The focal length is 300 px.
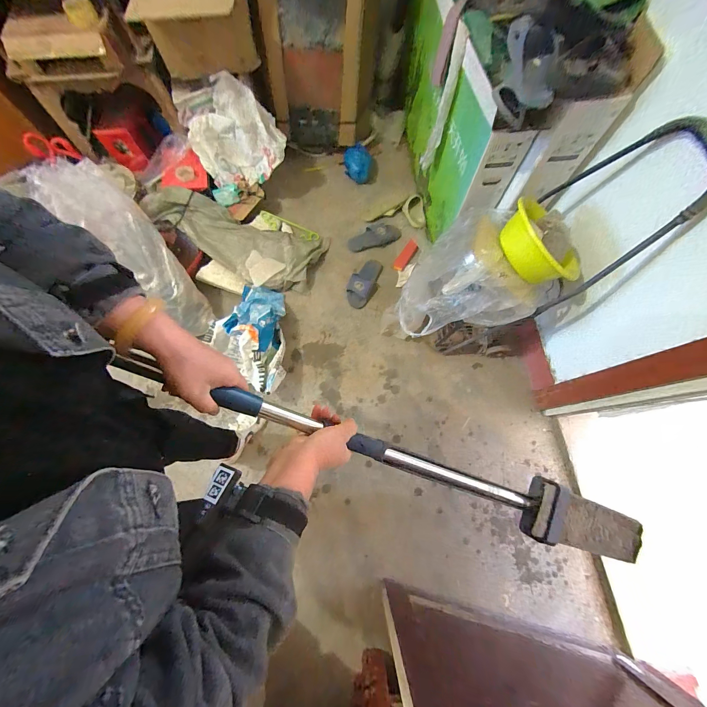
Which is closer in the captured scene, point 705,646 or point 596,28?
point 596,28

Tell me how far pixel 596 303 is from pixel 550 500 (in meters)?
0.687

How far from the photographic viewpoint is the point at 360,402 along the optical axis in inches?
52.57

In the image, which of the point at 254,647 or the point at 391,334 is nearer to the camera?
the point at 254,647

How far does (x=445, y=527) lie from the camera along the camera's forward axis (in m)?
1.172

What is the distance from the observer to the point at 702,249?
703mm

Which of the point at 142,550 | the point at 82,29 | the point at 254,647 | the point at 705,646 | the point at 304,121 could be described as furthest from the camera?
the point at 304,121

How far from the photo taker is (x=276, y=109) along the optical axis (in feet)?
5.390

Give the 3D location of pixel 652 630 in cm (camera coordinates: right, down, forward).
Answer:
(115.4, 107.0, 116.7)

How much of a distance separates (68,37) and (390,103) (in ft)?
4.896

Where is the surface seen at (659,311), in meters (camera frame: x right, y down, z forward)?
(0.837, -0.115, 0.826)

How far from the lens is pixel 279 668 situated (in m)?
1.096

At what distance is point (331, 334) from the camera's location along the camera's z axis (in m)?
1.450

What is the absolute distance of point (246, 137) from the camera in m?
1.495

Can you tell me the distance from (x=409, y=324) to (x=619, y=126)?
0.822m

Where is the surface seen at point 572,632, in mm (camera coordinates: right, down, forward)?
(821, 1046, 1133)

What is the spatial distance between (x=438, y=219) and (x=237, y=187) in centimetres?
103.4

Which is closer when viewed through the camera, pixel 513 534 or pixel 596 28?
pixel 596 28

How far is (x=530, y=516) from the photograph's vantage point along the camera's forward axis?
27.05 inches

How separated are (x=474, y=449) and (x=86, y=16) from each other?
238.2 cm

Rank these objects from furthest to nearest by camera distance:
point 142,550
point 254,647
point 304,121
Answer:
point 304,121 → point 254,647 → point 142,550

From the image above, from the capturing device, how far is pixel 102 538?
167 mm

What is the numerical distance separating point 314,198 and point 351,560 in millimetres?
1842
